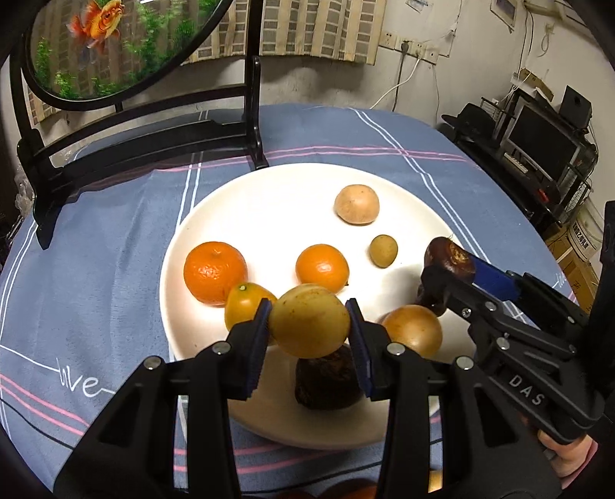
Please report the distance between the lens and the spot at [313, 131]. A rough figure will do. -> roughly 0.35 metres
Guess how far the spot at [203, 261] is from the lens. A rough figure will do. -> roughly 0.14 metres
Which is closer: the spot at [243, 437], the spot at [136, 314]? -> the spot at [243, 437]
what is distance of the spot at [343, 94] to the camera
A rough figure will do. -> roughly 0.85 metres
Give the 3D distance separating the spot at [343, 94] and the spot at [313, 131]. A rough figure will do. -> roughly 0.68 metres
